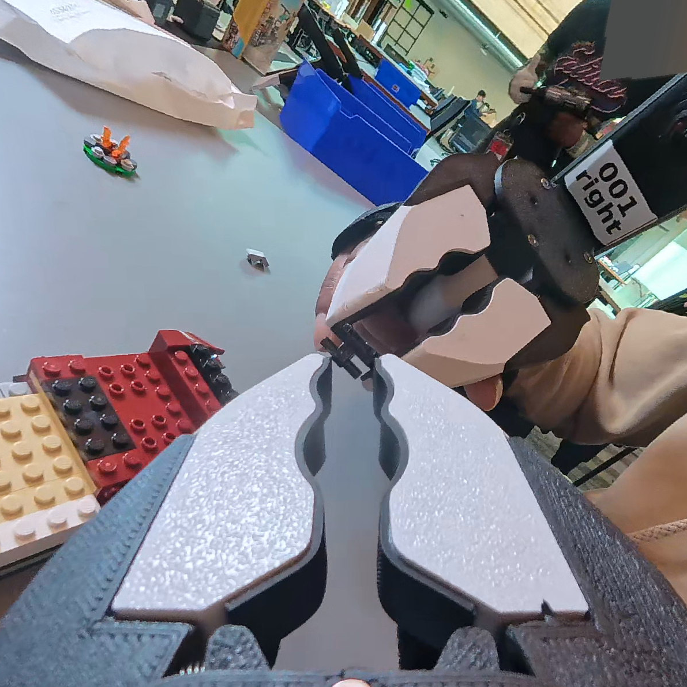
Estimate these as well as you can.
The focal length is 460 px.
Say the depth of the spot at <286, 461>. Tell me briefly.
Along the camera's viewing axis, the spot at <286, 461> is 8.7 centimetres out.
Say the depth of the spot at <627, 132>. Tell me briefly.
Along the camera's viewing axis, the spot at <627, 132> is 19.3 centimetres out.
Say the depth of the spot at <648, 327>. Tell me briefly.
Along the camera's viewing axis, the spot at <648, 327> is 38.3 centimetres out.
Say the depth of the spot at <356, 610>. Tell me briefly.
Along the camera's viewing axis, the spot at <356, 610> is 18.4 centimetres out.
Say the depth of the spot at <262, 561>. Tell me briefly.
Along the camera's viewing axis, the spot at <262, 561> is 6.7 centimetres out.
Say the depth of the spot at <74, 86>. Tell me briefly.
Along the camera's viewing axis, the spot at <74, 86> is 38.6 centimetres out.
